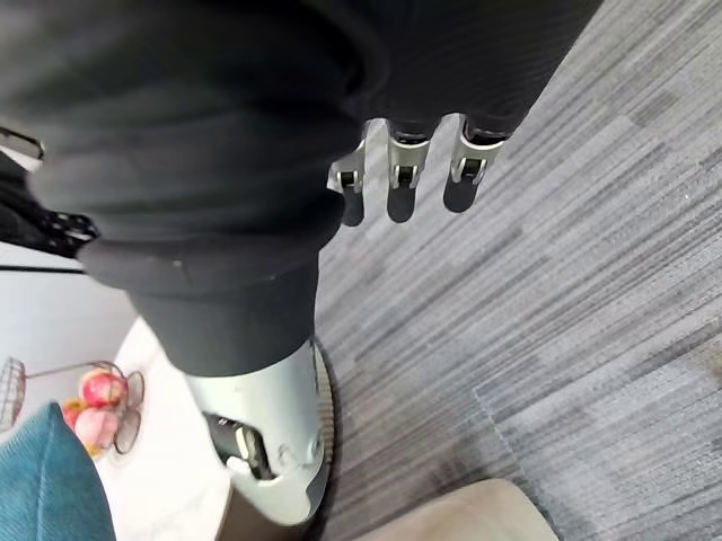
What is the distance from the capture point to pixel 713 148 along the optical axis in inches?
17.28

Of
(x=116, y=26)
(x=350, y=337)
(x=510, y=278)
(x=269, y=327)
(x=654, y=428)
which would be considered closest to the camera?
(x=116, y=26)

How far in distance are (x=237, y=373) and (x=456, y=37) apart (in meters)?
0.068

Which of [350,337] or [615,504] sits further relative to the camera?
[350,337]

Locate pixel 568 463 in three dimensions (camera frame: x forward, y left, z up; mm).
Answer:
(449, -286, -240)

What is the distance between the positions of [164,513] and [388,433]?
1.277 feet

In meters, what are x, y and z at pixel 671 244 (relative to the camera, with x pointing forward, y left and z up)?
(0.443, -0.420, 0.052)

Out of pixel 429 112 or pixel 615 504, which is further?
pixel 615 504

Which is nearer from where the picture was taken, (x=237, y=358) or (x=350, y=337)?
(x=237, y=358)

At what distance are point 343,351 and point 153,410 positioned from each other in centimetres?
38.8

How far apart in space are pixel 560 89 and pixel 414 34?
711 mm

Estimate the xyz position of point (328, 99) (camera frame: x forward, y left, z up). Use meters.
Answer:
(0.049, 0.003, 0.027)

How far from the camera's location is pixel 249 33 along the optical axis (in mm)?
38

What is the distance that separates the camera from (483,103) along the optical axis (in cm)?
7.2

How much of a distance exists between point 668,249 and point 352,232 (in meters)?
0.600

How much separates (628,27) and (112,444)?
1221 millimetres

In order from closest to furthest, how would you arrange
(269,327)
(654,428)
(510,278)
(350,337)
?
(269,327), (654,428), (510,278), (350,337)

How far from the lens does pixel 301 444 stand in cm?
7.7

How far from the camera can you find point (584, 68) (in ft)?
1.868

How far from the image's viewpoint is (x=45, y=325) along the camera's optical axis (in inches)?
42.29

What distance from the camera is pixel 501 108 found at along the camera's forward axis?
7.7cm

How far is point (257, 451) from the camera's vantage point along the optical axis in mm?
72

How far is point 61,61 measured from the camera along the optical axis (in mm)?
36
